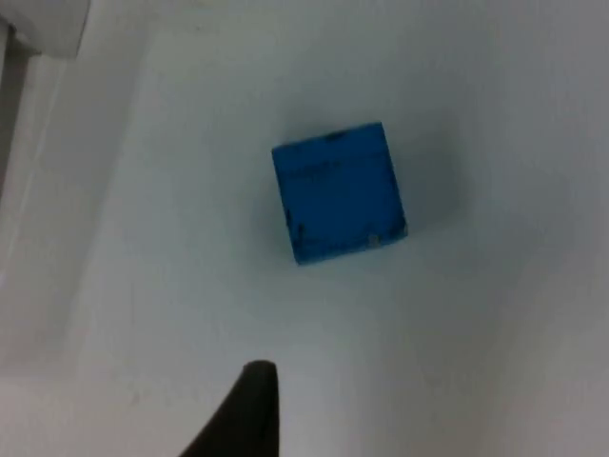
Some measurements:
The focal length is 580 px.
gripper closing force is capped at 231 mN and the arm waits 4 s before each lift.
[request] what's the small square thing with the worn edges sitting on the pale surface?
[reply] it's a blue block, with dark scuffs along its edges.
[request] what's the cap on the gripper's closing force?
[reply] the closing force is capped at 231 mN.
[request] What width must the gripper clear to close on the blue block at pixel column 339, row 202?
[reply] roughly 5.0 cm
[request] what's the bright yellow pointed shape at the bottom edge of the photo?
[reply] the pointed shape at the bottom is black rather than yellow, and it's probably part of the gripper.
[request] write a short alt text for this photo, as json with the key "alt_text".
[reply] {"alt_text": "a scuffed blue block on a pale grey surface, with a dark pointed shape at the bottom edge"}
